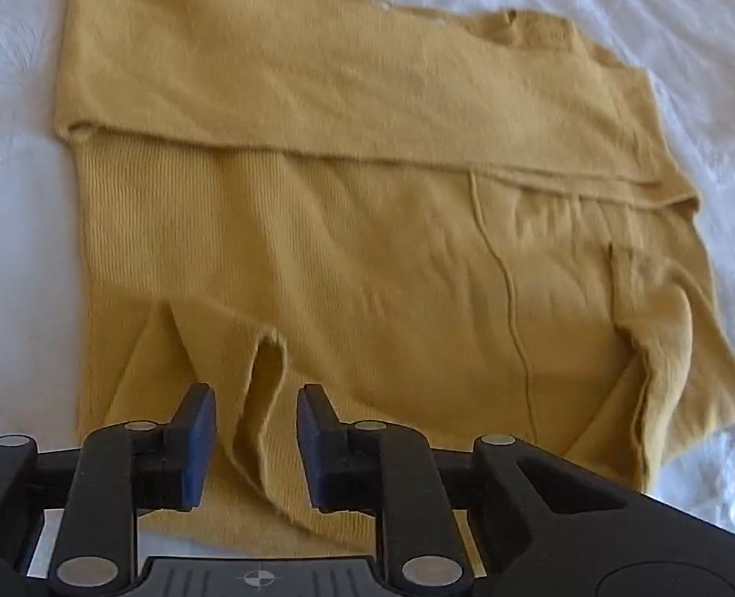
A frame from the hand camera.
As the crow flies, the surface at (151, 334) to the surface at (6, 487) is 6 inches.
The camera is separated from the surface at (675, 218) by 15 inches.
The direct distance between the surface at (436, 225) and the surface at (675, 218) works out to 9 inches.
As far as I can tell, the surface at (151, 334) is 8 inches from the camera.
The surface at (436, 225) is at a depth of 11 inches.
Relative to the surface at (400, 471), the surface at (330, 262) is further back by 7 inches.
The estimated depth of the surface at (105, 73) from the camera is 10 inches.
The z-distance from the camera to the surface at (6, 487) is 3 inches.
